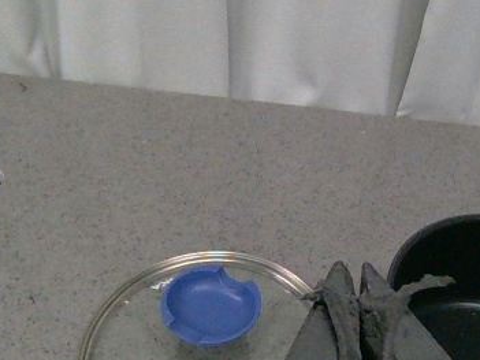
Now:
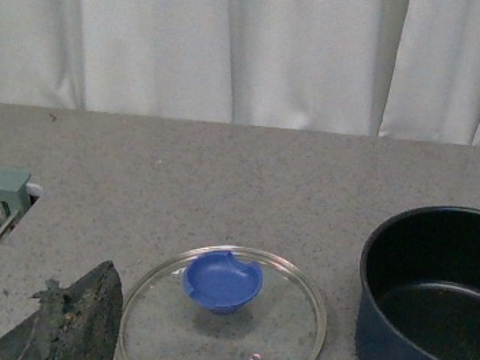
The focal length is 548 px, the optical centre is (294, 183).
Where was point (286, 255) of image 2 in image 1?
[289, 263]
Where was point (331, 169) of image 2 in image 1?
[343, 154]
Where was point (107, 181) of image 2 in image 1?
[81, 165]
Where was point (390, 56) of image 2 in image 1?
[414, 24]
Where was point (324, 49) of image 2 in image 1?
[338, 14]
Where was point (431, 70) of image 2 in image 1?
[462, 41]
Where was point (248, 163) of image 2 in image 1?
[246, 146]
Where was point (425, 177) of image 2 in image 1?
[452, 166]
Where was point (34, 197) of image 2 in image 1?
out of view
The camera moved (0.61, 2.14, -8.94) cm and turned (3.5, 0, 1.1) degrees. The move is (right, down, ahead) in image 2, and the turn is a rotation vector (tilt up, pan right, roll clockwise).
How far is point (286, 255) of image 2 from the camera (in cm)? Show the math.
In image 1: (289, 263)
Lens distortion: small
With the camera's turn undone = (289, 263) rotated by (-3.5, 0, -1.1) degrees = (291, 298)
Parallax in y = 298 - 255 = 43 px
Pixels from centre = 298 - 183 = 115 px
Depth = (focal length * move down - pixels from centre * move ahead) / parallax = (548 * 2.14 - 115 * (-8.94)) / 43 = (1172.72 - (-1028.1)) / 43 = 2200.82 / 43 = 51.2 cm
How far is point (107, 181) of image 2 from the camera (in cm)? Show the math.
In image 1: (81, 165)
Lens distortion: small
With the camera's turn undone = (81, 165) rotated by (-3.5, 0, -1.1) degrees = (81, 203)
Parallax in x = 81 - 107 = -26 px
Pixels from centre = 81 - 294 = -213 px
Depth = (focal length * move right - pixels from centre * move ahead) / parallax = (548 * 0.61 - (-213) * (-8.94)) / (-26) = (334.28 - 1904.22) / (-26) = -1569.94 / (-26) = 60.4 cm
